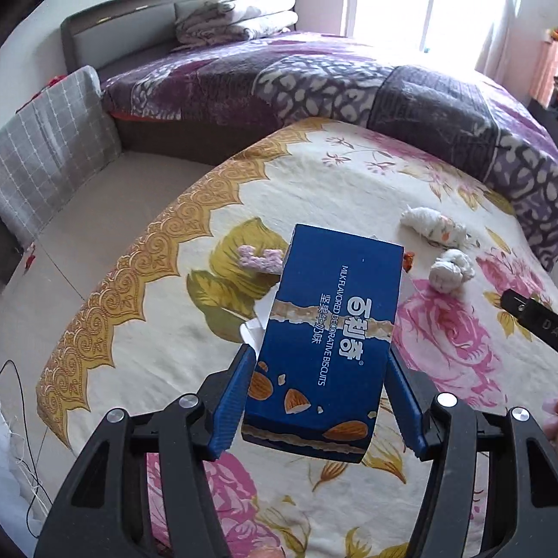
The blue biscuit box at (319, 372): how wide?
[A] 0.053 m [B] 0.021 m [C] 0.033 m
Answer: A
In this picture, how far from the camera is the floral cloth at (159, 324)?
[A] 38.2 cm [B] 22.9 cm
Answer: B
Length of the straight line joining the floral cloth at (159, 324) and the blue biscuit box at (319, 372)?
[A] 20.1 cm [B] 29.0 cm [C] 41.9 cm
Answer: A
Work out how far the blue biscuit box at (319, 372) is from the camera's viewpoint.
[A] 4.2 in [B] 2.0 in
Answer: A
